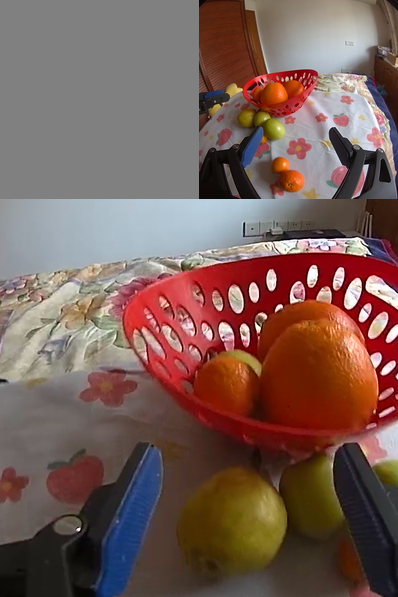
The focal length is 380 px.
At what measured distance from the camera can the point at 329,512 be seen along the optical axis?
20.5 cm

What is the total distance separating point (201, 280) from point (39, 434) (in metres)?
0.20

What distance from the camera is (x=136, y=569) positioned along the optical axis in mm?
226

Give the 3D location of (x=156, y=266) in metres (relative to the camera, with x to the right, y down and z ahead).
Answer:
(-0.145, -0.416, 1.157)

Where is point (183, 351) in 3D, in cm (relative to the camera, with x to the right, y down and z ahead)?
(-1.3, -3.9, 32.0)

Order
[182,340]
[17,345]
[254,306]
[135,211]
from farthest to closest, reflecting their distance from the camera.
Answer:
[135,211] → [17,345] → [254,306] → [182,340]

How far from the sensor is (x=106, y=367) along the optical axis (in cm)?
37.8

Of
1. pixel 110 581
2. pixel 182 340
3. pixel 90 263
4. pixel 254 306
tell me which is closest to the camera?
pixel 110 581

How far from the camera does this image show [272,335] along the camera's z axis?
0.981 feet

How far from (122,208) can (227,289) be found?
169.7 centimetres

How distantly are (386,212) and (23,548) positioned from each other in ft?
7.25

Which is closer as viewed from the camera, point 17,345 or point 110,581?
point 110,581

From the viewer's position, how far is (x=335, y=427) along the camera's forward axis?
21.7cm

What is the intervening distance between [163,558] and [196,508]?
0.06 metres

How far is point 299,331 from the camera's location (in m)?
0.23

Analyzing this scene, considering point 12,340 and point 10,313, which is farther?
point 10,313

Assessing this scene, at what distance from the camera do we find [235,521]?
0.626 ft

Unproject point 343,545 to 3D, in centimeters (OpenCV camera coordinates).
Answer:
(8.5, 9.3, 20.8)

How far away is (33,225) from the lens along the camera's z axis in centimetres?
171.6

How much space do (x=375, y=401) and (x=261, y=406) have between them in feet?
0.24

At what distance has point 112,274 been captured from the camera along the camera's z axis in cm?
115.6

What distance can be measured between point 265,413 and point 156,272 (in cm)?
98.5

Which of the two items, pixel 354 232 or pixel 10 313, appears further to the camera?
pixel 354 232
